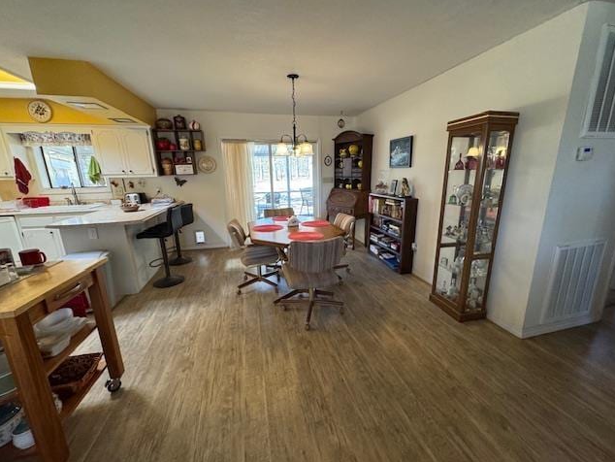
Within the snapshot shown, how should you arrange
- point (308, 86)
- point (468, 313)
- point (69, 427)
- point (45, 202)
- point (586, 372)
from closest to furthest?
point (69, 427)
point (586, 372)
point (468, 313)
point (308, 86)
point (45, 202)

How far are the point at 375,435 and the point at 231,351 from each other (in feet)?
4.05

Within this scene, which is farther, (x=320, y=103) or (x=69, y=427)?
(x=320, y=103)

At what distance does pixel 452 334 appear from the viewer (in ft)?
7.16

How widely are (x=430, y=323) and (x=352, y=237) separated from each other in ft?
6.79

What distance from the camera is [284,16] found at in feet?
5.45

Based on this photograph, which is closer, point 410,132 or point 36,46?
point 36,46

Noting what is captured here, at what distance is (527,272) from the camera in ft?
6.69

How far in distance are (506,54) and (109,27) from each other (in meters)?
3.14

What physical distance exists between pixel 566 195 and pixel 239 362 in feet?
9.38

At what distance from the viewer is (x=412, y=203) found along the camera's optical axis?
3287 mm

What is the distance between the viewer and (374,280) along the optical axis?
3280 millimetres

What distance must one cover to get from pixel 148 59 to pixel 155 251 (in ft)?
8.66

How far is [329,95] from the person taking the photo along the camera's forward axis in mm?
3483

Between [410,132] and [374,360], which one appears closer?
[374,360]

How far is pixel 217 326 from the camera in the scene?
93.4 inches

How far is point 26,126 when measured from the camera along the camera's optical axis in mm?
3667

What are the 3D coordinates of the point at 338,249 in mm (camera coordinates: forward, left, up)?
(2286, -287, -178)

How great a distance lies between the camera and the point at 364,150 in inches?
170

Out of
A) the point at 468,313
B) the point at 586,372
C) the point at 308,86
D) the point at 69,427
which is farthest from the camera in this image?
the point at 308,86

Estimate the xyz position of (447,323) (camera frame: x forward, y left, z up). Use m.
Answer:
(2.33, -1.35, -0.89)

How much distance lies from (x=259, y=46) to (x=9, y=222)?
4.43 m

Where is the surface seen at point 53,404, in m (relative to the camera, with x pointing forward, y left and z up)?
(1.18, 1.22, -0.83)
